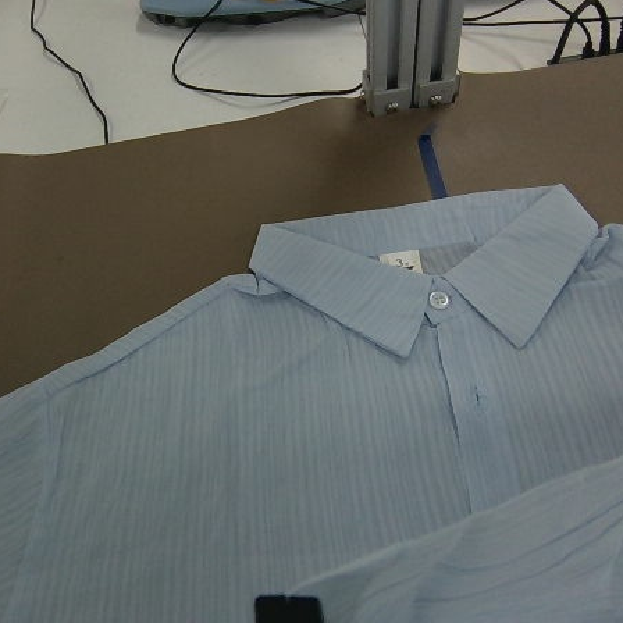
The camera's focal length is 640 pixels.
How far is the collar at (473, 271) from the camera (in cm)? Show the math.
Actual size ~ 18.2 cm
Endpoints: (282, 290), (578, 262)
Size in the image = sqrt((578 - 282)**2 + (290 - 262)**2) = 297 px
Depth = focal length * actual size / size in the image = 640 * 18.2 / 297 = 39.2 cm
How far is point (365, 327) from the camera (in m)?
0.399
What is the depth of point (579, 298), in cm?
38.6
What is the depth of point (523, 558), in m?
0.305
